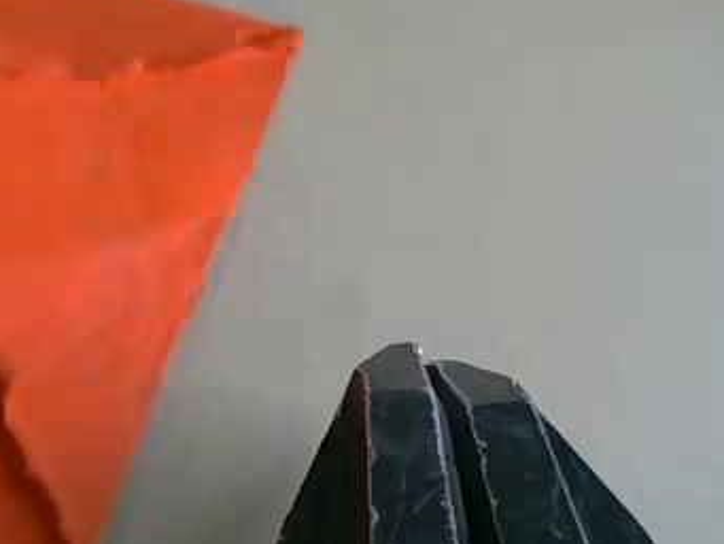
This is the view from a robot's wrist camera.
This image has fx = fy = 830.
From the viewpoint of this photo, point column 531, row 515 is 0.06 meters away.
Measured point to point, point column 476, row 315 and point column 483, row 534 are 0.07 meters apart.
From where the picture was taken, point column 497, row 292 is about 0.14 meters away.
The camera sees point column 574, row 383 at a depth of 0.13 meters.
